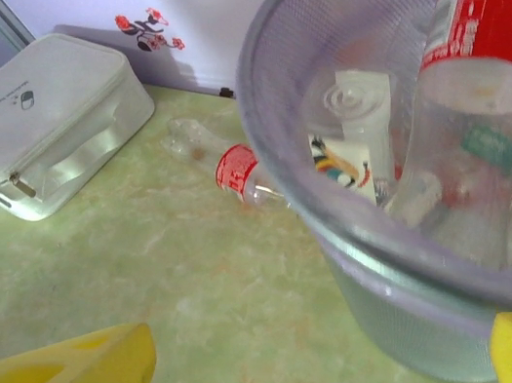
**Question:** Is the gripper's horizontal pixel coordinate smaller or larger than the labelled bottle near (488, 55)'s, when x is measured from the right edge of the camera image?
**Answer:** Larger

**Question:** Would a small move of the gripper to the camera's left take it farther from the labelled bottle near (488, 55)?
**Answer:** Yes

